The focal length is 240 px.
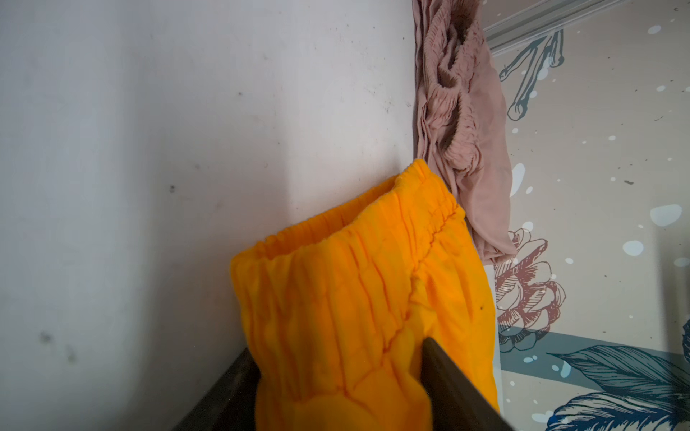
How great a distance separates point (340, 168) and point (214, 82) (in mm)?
74

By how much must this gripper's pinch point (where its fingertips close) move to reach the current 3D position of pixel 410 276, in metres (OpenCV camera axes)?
(0.031, -0.023, 0.015)

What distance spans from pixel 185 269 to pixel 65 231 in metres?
0.030

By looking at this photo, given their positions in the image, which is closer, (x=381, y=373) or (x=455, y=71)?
(x=381, y=373)

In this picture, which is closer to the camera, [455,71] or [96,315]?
[96,315]

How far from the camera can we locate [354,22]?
16.5 cm

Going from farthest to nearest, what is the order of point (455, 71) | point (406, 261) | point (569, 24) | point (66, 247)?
point (569, 24) > point (455, 71) > point (406, 261) > point (66, 247)

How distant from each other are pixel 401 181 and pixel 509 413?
626 millimetres

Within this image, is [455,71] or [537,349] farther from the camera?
[537,349]

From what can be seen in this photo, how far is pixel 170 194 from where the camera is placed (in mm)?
78

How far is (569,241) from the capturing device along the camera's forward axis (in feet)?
1.462

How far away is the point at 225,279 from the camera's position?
9.0cm

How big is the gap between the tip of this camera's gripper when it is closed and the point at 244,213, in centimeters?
6.3

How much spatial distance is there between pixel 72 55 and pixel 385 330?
0.370 ft

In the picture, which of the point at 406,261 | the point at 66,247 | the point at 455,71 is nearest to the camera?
the point at 66,247

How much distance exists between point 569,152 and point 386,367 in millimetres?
568

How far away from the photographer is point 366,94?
0.170 m

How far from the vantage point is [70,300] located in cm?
6.1

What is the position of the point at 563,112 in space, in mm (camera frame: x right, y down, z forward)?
(409, -172, 450)

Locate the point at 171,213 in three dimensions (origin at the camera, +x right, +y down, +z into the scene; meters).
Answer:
(-0.056, 0.001, 0.078)

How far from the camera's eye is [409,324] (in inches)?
3.37

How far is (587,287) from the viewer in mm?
432

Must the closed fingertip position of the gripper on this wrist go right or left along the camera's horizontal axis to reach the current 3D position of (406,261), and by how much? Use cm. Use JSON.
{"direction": "right", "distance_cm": 2.9}

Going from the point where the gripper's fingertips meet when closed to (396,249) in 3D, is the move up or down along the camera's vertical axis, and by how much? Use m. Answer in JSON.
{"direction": "up", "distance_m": 0.036}

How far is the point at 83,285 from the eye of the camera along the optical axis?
0.063m

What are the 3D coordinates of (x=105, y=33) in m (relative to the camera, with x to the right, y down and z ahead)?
(-0.067, -0.047, 0.068)

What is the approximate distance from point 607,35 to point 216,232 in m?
0.660
